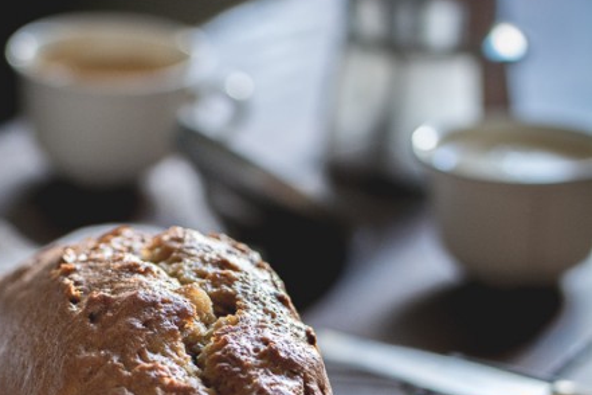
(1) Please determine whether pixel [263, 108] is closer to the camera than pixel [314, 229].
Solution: No.
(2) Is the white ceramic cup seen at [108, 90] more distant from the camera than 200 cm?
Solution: No.
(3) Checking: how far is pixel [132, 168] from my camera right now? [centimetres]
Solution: About 93 cm from the camera.
